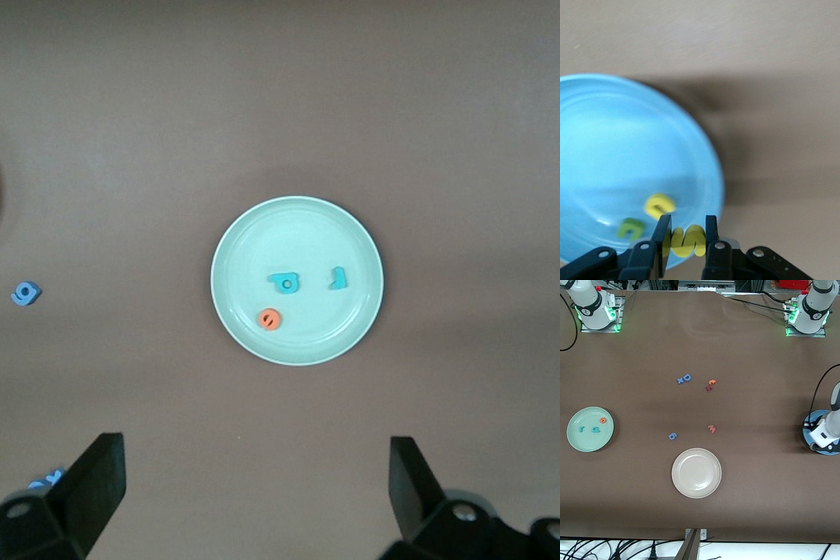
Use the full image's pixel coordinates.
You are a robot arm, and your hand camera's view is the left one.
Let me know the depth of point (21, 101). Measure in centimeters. Approximately 53.5 cm.
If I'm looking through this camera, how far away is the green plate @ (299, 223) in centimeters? I'd say 52.5 cm.
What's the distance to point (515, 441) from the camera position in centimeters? I'd estimate 55.7 cm.
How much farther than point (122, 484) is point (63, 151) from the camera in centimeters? It's 39.0 cm deeper.
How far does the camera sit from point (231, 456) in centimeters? Close to 60.0 cm.
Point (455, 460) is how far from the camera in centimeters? It's 57.0 cm away.
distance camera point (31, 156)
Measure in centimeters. Somewhere near 54.6 cm.
